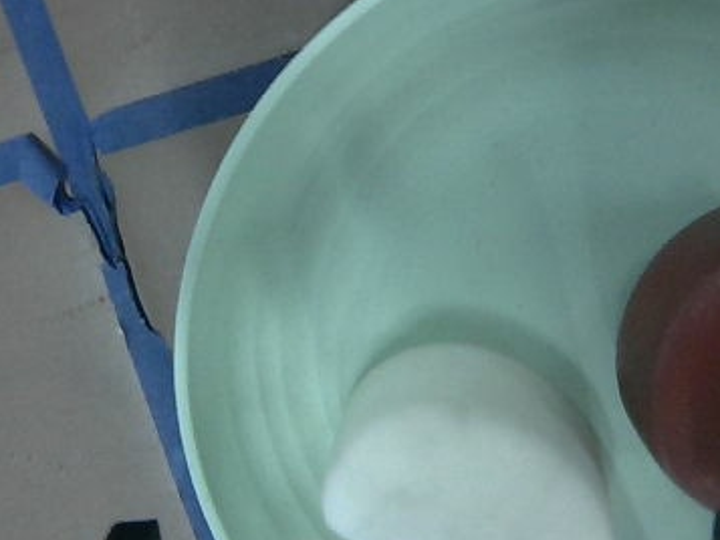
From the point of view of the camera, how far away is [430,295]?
0.717 feet

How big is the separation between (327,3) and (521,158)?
0.056 meters

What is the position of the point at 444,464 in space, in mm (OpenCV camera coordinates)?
(17, 39, 191)

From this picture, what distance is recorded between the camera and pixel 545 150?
20.7 centimetres

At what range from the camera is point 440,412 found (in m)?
0.195

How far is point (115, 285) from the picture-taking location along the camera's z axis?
0.229 metres

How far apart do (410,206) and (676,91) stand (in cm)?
6.3

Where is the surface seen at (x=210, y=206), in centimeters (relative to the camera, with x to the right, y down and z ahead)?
(-3.1, -1.3, 19.3)

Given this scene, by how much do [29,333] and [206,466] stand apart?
6.0 centimetres

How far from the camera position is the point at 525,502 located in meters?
0.191

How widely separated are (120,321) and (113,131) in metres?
0.047

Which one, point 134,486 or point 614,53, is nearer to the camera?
point 614,53

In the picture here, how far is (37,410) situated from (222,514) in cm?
6.1

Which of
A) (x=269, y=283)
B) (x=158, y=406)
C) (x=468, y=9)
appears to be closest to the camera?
(x=468, y=9)

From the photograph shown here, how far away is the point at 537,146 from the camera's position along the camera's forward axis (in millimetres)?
207

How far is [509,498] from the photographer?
19.1 centimetres

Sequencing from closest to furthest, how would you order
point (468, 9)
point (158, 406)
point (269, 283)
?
point (468, 9), point (269, 283), point (158, 406)

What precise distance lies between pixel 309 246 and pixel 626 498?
9.8 cm

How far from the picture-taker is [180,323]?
0.201 m

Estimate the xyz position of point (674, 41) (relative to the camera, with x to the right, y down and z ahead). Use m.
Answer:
(0.067, -0.048, 0.196)

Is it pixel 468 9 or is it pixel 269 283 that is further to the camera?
pixel 269 283

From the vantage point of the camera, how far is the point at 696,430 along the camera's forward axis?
0.602ft
